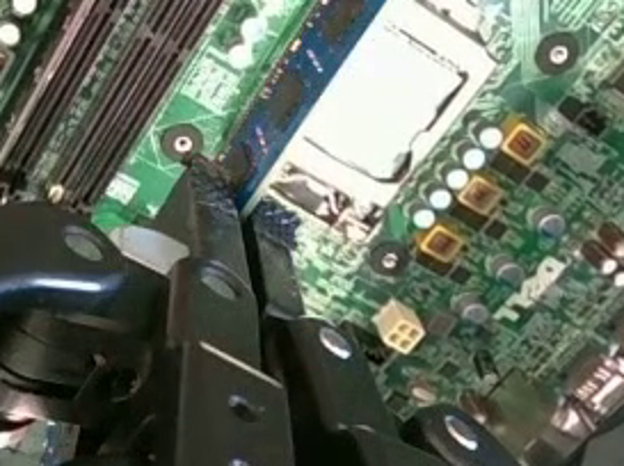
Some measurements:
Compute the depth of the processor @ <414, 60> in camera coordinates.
253 mm.
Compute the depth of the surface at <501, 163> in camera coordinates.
278 mm.
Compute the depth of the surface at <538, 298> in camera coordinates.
304 mm.
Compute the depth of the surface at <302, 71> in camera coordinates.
181 mm.
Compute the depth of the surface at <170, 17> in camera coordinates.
236 mm.
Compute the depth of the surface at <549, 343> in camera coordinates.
313 mm.
